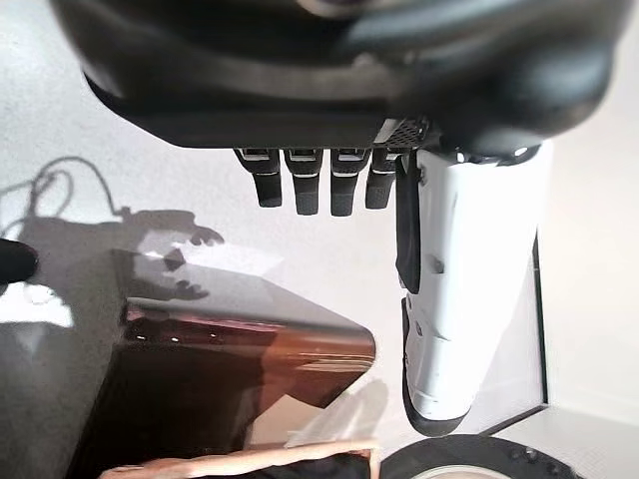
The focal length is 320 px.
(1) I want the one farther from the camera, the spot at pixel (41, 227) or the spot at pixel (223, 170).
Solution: the spot at pixel (223, 170)
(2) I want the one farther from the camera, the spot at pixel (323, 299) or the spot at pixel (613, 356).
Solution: the spot at pixel (613, 356)
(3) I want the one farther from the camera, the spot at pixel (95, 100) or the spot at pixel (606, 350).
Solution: the spot at pixel (606, 350)
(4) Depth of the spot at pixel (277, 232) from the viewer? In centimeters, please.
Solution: 75.0 cm
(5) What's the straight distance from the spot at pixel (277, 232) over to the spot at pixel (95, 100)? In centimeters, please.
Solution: 41.1 cm
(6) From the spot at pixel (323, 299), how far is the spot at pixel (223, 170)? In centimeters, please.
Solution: 39.3 cm
